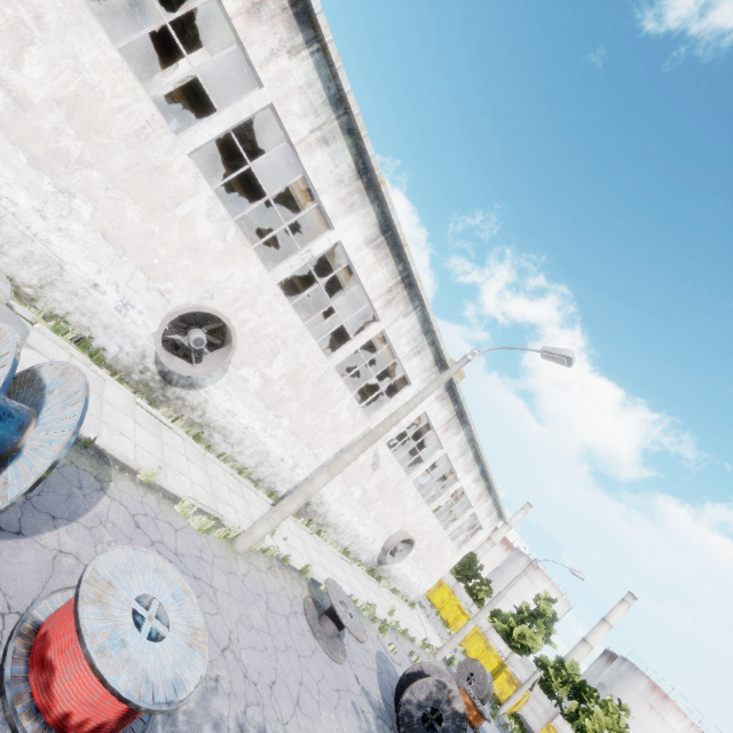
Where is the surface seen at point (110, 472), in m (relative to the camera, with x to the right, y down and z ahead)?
(-5.22, 2.16, 7.47)

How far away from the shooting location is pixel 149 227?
31.3 feet

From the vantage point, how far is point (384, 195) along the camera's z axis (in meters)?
11.9

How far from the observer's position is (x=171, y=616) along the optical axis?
494 cm

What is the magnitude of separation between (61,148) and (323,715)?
13874 mm

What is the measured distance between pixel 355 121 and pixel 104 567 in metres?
11.6

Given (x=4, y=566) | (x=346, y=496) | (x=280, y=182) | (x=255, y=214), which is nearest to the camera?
(x=4, y=566)

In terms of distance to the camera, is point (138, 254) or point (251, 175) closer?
point (138, 254)

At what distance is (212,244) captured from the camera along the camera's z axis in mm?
10453

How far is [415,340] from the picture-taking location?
16.1 meters

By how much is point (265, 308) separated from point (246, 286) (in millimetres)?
932

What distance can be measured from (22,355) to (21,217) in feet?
10.9

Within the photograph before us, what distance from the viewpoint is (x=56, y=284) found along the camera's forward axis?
912cm

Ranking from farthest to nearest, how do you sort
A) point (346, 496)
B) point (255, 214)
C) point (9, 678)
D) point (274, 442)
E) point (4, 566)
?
point (255, 214) → point (346, 496) → point (274, 442) → point (4, 566) → point (9, 678)

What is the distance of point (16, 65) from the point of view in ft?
24.0

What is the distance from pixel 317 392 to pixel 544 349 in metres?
8.34

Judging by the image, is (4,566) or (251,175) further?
(251,175)

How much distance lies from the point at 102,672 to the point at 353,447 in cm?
739

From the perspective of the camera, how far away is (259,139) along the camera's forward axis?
1920cm

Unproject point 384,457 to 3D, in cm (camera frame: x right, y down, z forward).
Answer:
(90, 461, 1856)

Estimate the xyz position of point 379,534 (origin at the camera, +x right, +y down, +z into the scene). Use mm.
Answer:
(773, 9843, 21500)

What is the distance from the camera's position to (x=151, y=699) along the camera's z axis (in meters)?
3.91

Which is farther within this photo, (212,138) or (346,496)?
(346,496)
